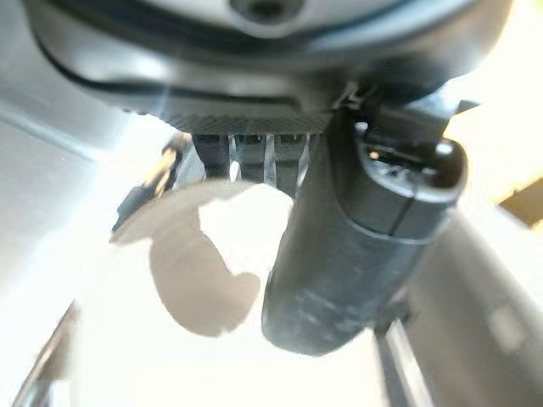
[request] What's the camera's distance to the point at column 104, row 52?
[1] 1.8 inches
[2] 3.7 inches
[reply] [1] 1.8 inches
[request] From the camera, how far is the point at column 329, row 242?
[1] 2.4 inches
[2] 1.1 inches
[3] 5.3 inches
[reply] [1] 2.4 inches
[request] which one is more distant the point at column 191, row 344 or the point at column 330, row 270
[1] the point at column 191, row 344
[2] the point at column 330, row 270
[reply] [1] the point at column 191, row 344
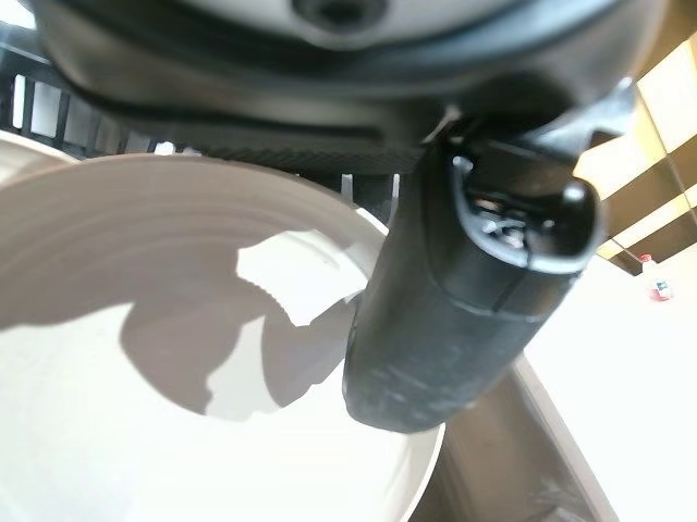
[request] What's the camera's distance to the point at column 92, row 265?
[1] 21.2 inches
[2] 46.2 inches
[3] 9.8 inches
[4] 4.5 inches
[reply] [4] 4.5 inches
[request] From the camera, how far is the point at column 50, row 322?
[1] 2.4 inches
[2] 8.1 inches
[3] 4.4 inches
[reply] [3] 4.4 inches
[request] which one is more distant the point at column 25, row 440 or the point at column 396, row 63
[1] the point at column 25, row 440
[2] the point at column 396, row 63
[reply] [1] the point at column 25, row 440
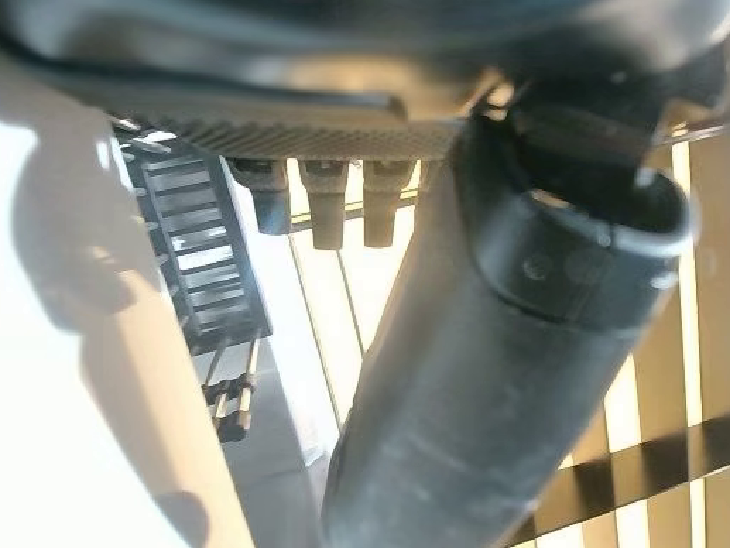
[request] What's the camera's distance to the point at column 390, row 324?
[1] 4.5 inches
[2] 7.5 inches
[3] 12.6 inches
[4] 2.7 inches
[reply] [4] 2.7 inches
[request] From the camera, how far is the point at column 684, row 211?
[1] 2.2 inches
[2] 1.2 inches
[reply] [1] 2.2 inches
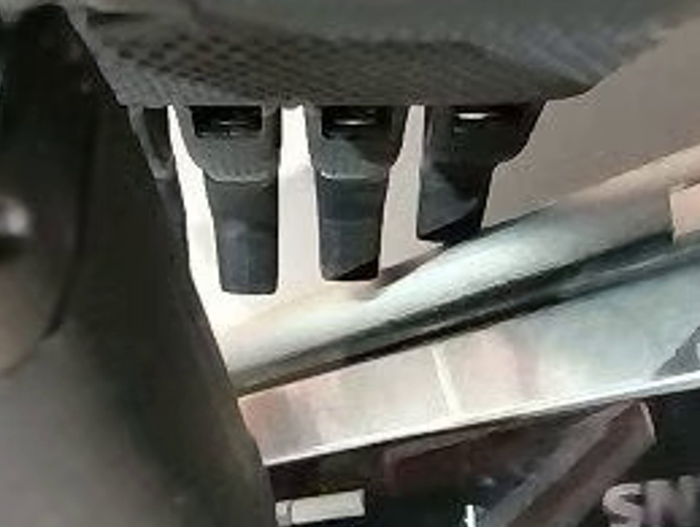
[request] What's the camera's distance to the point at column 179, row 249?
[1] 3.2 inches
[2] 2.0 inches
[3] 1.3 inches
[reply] [1] 3.2 inches
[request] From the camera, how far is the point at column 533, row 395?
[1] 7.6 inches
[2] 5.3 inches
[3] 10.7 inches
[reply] [2] 5.3 inches
